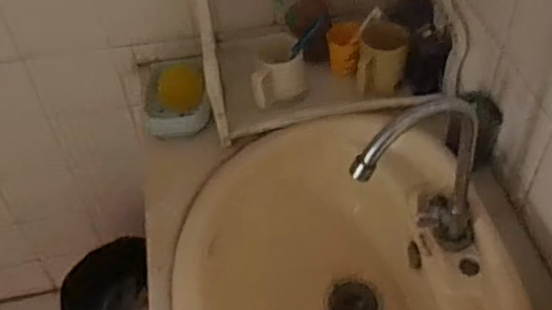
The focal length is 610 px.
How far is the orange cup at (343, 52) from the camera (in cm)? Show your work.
Edges: (343, 21), (343, 77)
Real size ≈ 9.5 cm
Apparent size = 77 - 21 = 56 px
Depth = focal length * real size / apparent size = 610 * 9.5 / 56 = 103.5 cm
